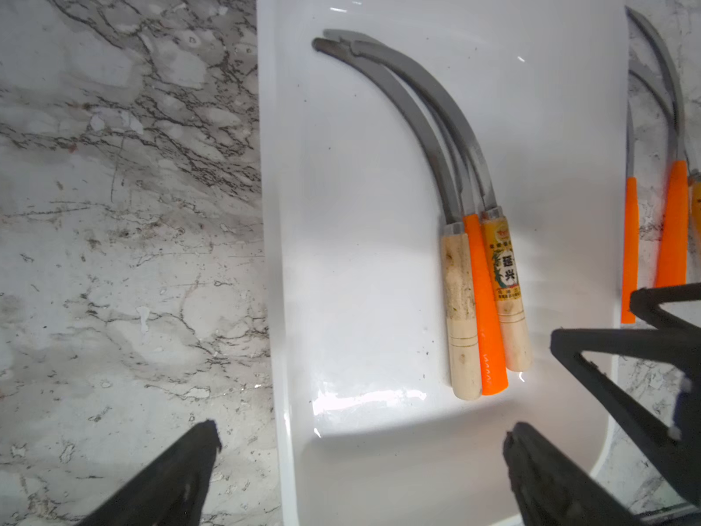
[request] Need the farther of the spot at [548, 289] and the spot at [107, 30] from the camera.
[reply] the spot at [548, 289]
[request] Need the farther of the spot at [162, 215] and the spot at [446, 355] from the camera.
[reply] the spot at [446, 355]
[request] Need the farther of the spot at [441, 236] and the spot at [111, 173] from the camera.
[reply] the spot at [441, 236]
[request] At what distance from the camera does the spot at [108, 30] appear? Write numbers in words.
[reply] eighteen centimetres
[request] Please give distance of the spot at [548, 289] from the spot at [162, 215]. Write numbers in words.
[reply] thirty-two centimetres
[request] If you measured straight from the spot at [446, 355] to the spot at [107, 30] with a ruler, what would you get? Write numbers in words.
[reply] thirty-two centimetres
